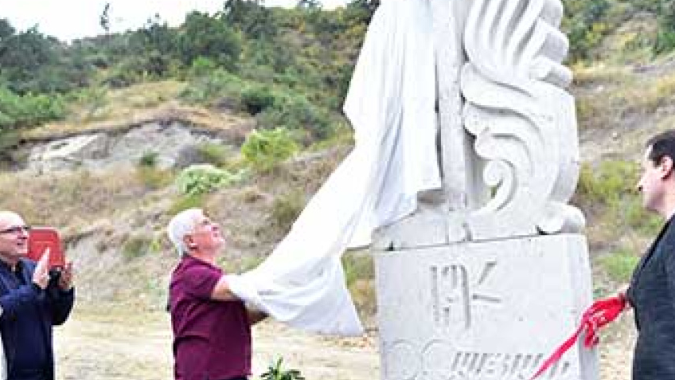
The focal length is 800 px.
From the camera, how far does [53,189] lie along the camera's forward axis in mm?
23404

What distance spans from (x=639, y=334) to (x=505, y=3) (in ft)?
4.32

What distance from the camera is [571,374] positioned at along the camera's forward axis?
259 cm

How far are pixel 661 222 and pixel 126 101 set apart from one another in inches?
1010

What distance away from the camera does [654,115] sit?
15047mm

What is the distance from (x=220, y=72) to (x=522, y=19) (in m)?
33.9

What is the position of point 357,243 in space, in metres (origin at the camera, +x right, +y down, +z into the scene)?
(0.08, 0.21, 3.20)

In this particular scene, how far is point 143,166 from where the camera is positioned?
2489 cm

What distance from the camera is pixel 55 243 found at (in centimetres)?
370

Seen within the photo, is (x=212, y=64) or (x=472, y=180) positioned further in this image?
(x=212, y=64)

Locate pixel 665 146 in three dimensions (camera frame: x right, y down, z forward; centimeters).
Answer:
(88, -12, 216)

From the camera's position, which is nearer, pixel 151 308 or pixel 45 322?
pixel 45 322

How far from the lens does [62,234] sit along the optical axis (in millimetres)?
18490

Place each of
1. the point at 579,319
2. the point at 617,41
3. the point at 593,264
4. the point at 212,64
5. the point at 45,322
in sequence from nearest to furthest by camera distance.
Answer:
the point at 579,319, the point at 45,322, the point at 593,264, the point at 617,41, the point at 212,64

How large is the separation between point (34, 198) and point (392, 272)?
2167 cm

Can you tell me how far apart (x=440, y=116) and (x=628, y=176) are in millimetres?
10167

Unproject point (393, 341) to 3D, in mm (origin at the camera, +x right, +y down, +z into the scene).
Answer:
(219, 590, 3127)

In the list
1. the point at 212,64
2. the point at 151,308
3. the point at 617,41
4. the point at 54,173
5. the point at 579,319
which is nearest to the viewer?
the point at 579,319

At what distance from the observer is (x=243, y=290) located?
3.03 meters

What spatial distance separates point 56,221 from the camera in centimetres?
2088

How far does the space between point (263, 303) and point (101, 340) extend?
27.2ft

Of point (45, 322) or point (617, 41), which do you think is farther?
point (617, 41)

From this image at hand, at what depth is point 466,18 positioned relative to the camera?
3.08 meters
